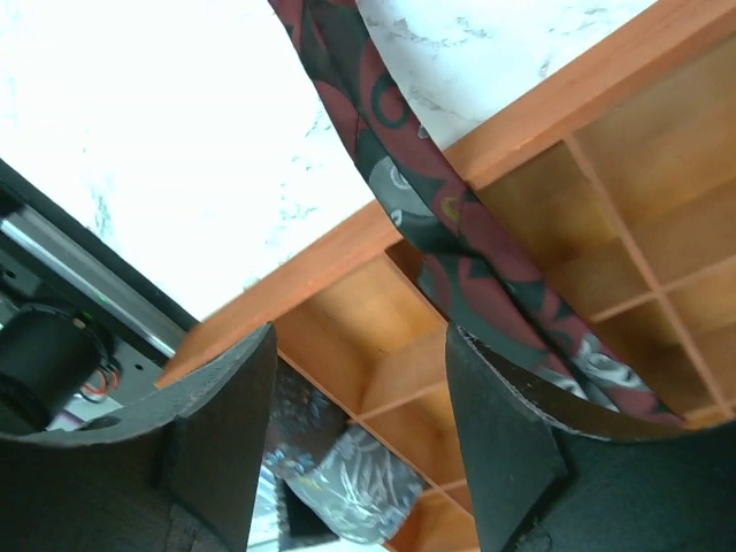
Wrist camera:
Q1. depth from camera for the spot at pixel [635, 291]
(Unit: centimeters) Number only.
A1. 19.1

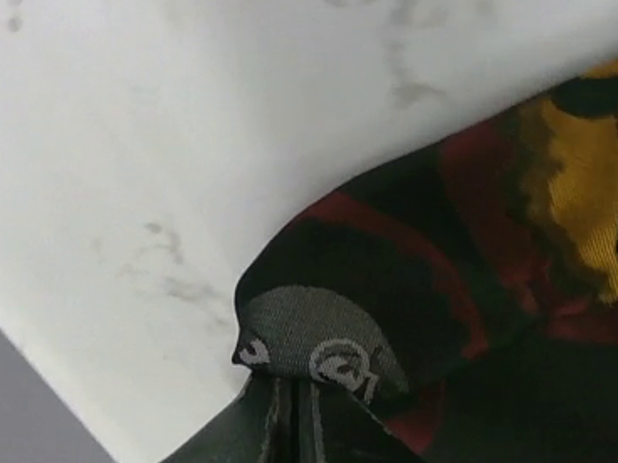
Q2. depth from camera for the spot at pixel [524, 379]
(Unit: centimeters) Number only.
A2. 12.1

